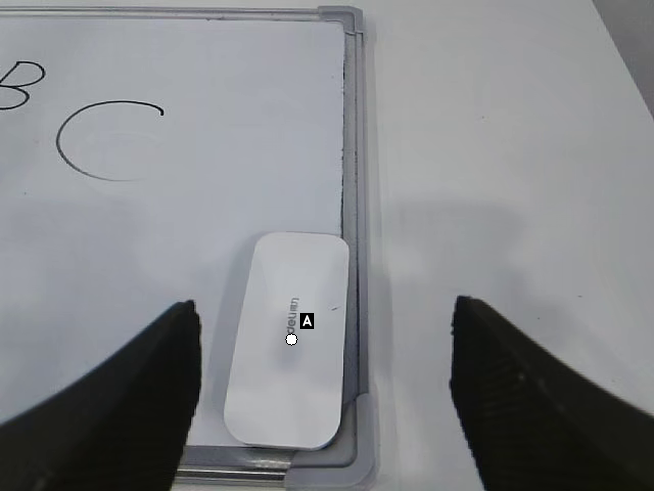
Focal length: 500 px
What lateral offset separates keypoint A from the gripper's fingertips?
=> 0.6 in left or so.
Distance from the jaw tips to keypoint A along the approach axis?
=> Approx. 5.0 in.
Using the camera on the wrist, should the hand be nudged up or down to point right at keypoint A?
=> Move down in the image.
